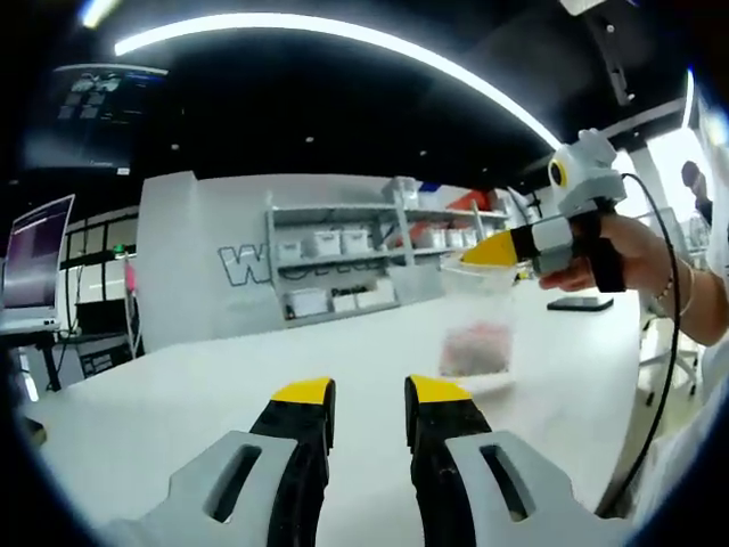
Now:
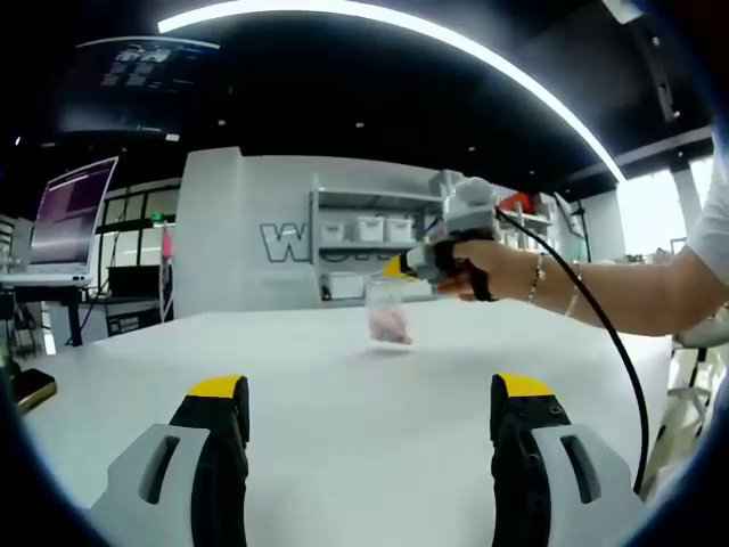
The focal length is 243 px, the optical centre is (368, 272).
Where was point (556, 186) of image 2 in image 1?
[509, 180]
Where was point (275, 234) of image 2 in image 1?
[233, 256]
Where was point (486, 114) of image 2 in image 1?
[435, 117]
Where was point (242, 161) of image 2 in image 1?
[196, 184]
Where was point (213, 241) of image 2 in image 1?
[174, 269]
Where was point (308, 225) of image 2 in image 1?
[265, 244]
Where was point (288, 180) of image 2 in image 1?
[243, 201]
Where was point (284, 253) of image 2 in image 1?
[244, 275]
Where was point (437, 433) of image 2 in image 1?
[358, 443]
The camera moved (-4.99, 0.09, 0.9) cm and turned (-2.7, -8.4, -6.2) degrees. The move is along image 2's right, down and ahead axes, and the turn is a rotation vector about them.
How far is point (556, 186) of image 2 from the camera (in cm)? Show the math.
In image 1: (509, 180)
Lens distortion: too large to triangulate
Depth by eye: about 366.3 cm
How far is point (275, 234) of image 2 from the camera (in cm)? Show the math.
In image 1: (233, 256)
Lens distortion: too large to triangulate
Depth by eye: about 268.3 cm
